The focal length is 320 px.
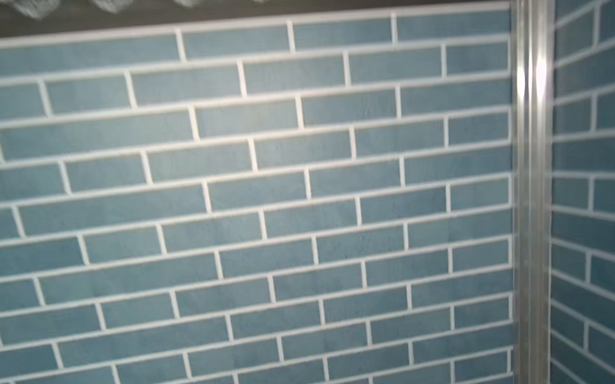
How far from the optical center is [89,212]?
39.1cm

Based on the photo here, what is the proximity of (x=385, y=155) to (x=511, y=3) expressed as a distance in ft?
0.773

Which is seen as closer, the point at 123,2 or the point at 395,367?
the point at 123,2

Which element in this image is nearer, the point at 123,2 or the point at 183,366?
the point at 123,2

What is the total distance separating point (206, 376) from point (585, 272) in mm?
502

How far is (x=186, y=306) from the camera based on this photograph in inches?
16.14

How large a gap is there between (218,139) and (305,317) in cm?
24.9

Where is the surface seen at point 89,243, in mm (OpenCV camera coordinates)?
(-264, 61, 394)

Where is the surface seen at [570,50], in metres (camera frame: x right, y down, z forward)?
(0.306, -0.153, 0.376)

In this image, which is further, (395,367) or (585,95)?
(395,367)

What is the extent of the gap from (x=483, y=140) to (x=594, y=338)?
0.873 ft

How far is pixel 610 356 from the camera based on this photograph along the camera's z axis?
0.338 metres

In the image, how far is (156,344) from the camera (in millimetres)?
411

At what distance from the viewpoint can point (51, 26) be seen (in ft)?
1.237

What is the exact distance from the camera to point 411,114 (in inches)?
16.50

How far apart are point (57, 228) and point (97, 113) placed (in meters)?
0.139

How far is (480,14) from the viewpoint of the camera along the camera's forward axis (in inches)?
16.46

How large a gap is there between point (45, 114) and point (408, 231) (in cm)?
45.7

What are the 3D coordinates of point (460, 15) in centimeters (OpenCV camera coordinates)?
(19.3, -20.4, 41.6)

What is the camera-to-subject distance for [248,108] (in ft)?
1.307

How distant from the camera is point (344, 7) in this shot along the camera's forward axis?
402 mm
